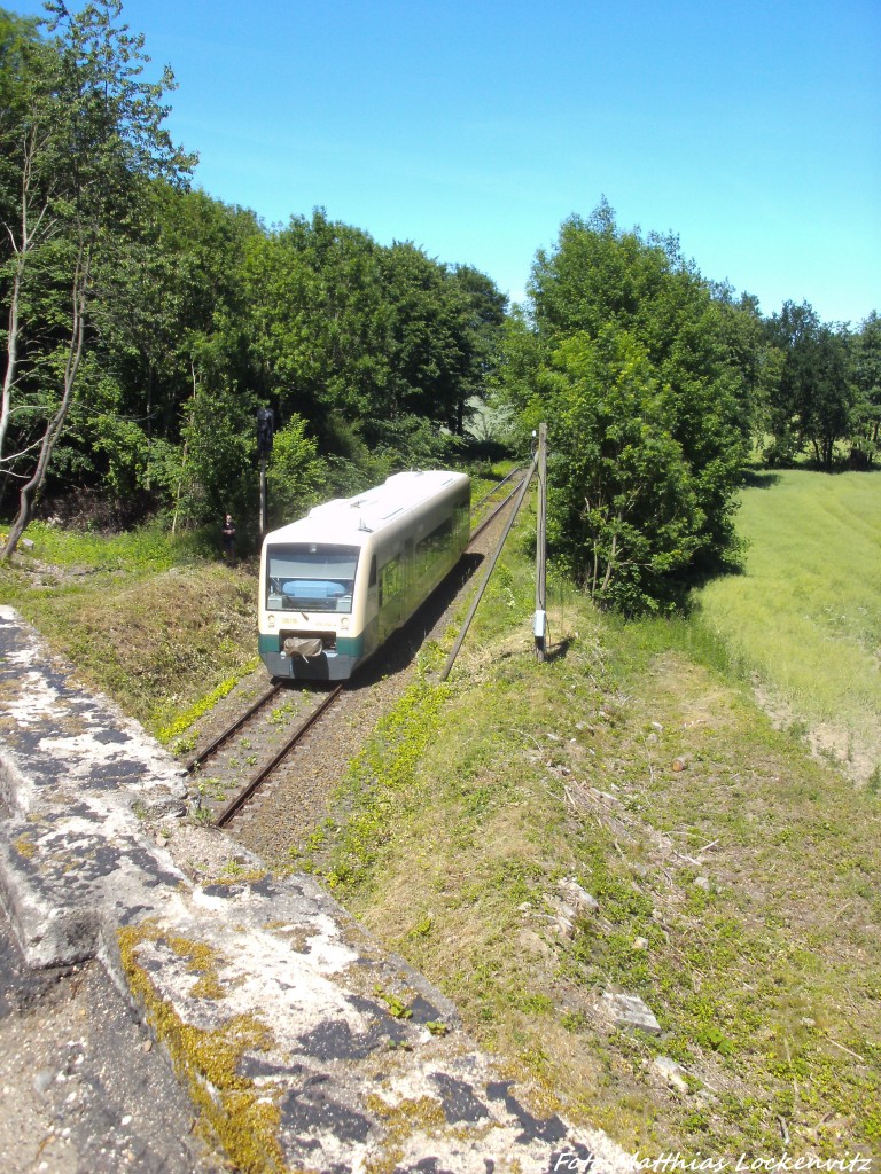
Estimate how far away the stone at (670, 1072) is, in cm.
590.6
